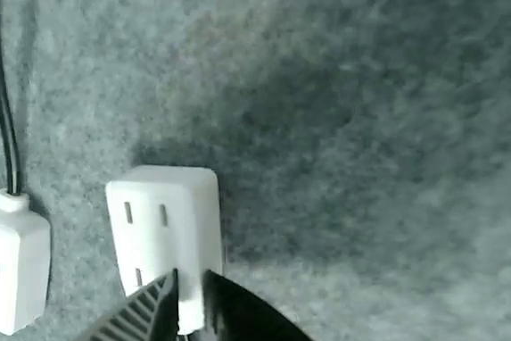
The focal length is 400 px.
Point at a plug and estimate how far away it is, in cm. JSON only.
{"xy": [4, 238], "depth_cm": 17.8}
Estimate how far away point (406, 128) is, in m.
0.117
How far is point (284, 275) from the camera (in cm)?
14.6
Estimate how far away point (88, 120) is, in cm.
15.9
